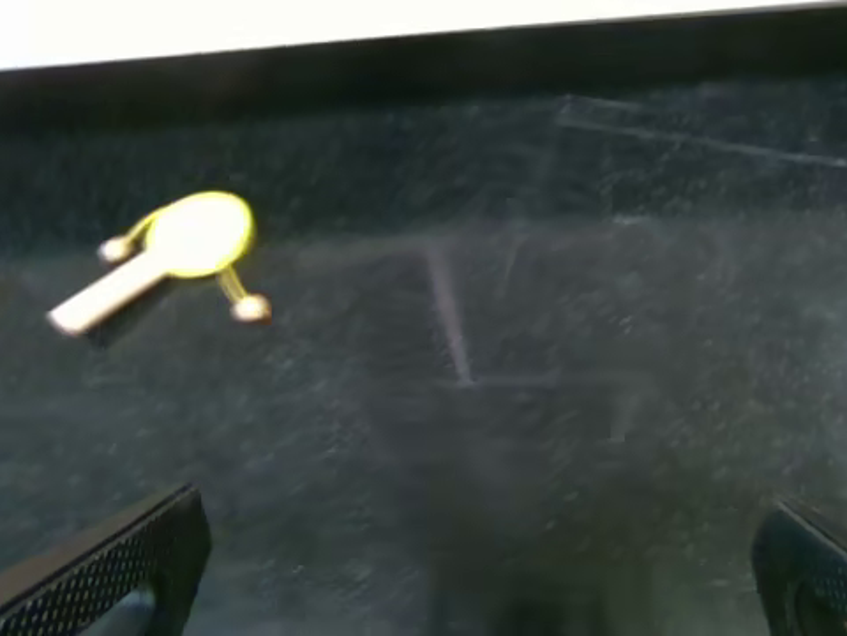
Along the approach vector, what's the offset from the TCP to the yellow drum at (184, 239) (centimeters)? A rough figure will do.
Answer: ~20 centimeters
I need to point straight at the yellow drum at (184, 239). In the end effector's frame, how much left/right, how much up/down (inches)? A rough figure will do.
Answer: 6 inches left / 1 inch down
